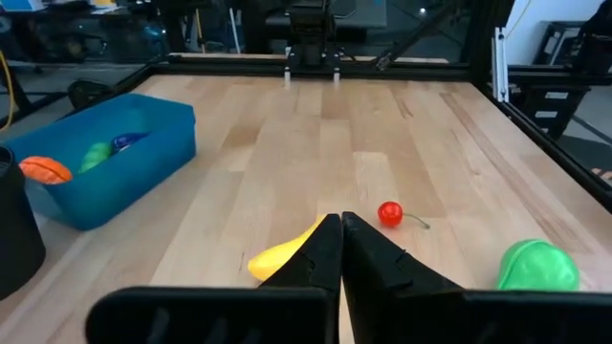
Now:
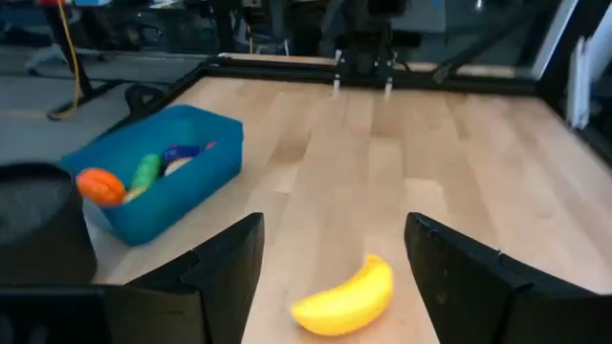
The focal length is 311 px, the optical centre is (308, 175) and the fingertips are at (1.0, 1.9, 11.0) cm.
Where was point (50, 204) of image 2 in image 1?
out of view
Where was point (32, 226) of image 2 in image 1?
out of view
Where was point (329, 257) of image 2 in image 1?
[284, 221]
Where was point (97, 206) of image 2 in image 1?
[42, 187]
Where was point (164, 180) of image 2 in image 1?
[114, 158]
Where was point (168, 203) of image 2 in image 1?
[118, 184]
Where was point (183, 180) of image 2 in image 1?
[132, 160]
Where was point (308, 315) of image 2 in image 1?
[263, 265]
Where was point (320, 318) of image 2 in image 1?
[275, 265]
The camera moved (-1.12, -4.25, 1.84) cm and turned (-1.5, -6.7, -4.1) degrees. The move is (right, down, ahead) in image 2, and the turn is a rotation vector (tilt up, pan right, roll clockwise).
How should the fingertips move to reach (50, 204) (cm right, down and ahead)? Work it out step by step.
Match in image 1: out of view, so can't triangulate
Depth by eye: about 24.8 cm
Right of the camera: about -20.9 cm
Down from the camera: about 2.4 cm
From the fingertips = (right, down, depth) - fingertips = (-20.9, 2.4, 24.8) - (1.0, 1.9, 11.0) = (-21.9, 0.5, 13.8) cm
Between the fingers? no
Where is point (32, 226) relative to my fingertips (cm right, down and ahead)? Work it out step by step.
Match in image 1: out of view, so can't triangulate
Depth by eye: about 21.0 cm
Right of the camera: about -18.9 cm
Down from the camera: about 3.6 cm
From the fingertips = (right, down, depth) - fingertips = (-18.9, 3.6, 21.0) - (1.0, 1.9, 11.0) = (-19.9, 1.7, 10.0) cm
Between the fingers? no
